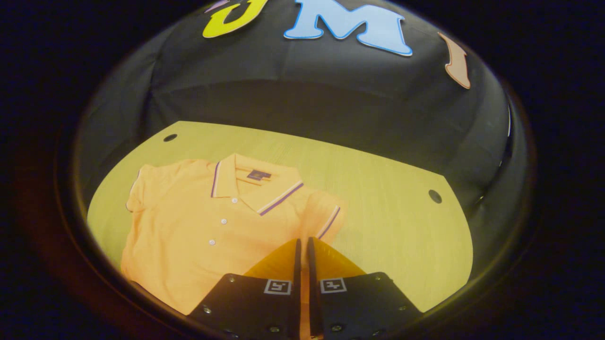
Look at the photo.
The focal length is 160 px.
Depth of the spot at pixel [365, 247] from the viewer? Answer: Roughly 188 mm
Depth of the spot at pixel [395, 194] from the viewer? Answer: Roughly 284 mm
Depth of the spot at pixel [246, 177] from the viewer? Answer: Roughly 258 mm
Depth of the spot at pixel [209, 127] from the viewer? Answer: Roughly 417 mm
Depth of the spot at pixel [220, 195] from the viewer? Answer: Roughly 219 mm
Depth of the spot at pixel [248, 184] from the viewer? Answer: Roughly 246 mm
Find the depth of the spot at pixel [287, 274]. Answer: Roughly 79 mm
